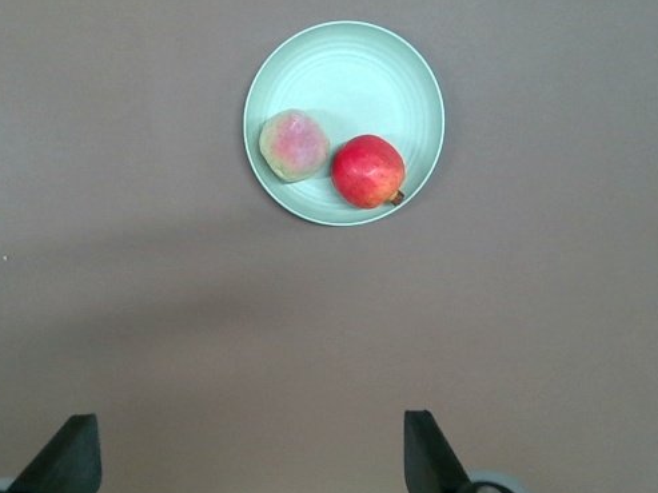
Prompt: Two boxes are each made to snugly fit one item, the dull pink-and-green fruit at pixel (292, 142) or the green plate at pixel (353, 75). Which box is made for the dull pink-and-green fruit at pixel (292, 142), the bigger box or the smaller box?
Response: the smaller box

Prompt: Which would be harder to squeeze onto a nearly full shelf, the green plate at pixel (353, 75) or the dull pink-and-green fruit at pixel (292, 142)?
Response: the green plate

